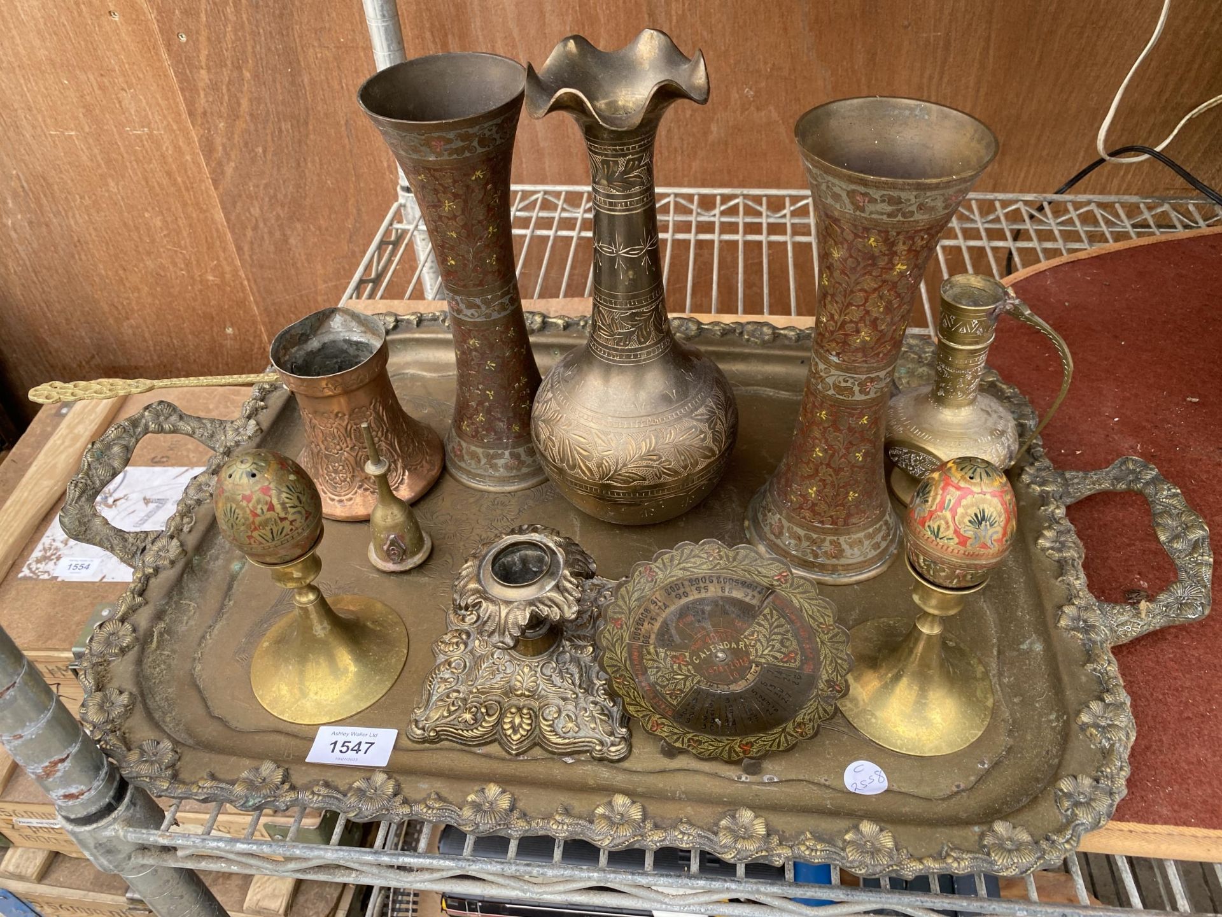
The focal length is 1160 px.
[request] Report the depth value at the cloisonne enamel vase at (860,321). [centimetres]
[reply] The z-distance from the camera to the cloisonne enamel vase at (860,321) is 54.6 centimeters.
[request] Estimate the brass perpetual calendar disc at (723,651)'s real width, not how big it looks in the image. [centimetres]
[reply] The breadth of the brass perpetual calendar disc at (723,651) is about 12.4 centimeters.
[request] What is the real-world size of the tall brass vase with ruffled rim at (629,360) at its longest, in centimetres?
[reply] Physically, the tall brass vase with ruffled rim at (629,360) is about 24.2 centimeters in length.
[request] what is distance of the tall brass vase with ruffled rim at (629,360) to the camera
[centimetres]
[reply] The camera is separated from the tall brass vase with ruffled rim at (629,360) by 59.9 centimeters.
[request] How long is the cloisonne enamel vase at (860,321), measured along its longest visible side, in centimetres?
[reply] In real life, the cloisonne enamel vase at (860,321) is about 23.1 centimeters long.
